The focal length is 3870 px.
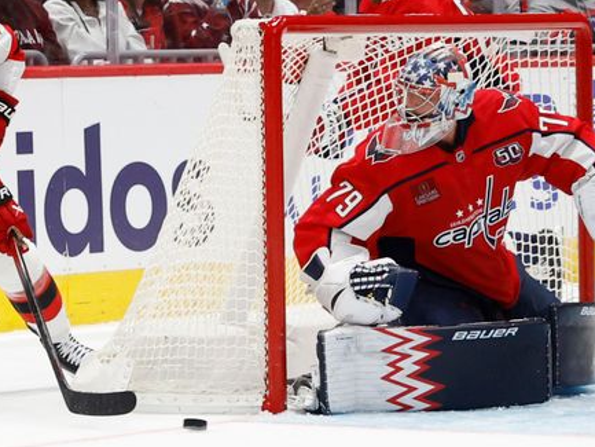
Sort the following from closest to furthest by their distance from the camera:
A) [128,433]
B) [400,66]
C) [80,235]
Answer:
1. [128,433]
2. [400,66]
3. [80,235]

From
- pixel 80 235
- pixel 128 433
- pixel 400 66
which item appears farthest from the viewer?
pixel 80 235

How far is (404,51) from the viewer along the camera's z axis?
11.2 m

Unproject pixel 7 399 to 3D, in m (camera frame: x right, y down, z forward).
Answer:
(-0.80, 0.49, 10.67)

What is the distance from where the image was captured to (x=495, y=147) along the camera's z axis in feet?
32.1

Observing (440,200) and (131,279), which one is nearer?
(440,200)

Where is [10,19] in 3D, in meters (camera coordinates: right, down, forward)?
(-1.02, -0.72, 13.75)

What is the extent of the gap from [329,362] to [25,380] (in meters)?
2.23

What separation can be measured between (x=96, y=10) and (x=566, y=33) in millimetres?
2979

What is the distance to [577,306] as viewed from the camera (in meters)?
10.3

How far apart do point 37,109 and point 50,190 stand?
11.4 inches

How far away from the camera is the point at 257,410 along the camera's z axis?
9.64 meters

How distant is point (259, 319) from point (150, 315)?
1.08ft

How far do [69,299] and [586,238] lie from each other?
3.32 meters

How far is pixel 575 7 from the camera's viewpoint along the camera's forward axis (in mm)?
16545

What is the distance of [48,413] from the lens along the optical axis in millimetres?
10082

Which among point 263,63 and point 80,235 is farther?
point 80,235

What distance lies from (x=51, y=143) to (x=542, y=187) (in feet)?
6.30

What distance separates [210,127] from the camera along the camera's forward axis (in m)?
10.2

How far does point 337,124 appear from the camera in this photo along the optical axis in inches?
440

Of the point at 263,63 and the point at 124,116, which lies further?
the point at 124,116

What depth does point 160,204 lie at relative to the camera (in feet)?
47.0

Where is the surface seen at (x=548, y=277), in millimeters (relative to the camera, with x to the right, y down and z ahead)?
(740, 158, 11399)
